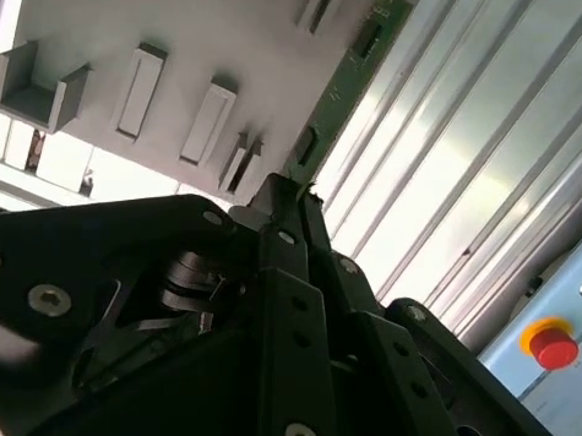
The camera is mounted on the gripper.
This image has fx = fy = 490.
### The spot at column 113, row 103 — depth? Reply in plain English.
That's 30.2 centimeters.

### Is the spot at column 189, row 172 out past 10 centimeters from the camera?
yes

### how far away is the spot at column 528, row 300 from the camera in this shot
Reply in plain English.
Close to 36.6 centimeters.

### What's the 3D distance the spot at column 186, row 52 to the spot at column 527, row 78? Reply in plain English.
Around 21.4 centimeters, point to point.

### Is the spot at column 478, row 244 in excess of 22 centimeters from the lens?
yes

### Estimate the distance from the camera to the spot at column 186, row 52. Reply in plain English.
Approximately 28.9 centimeters.

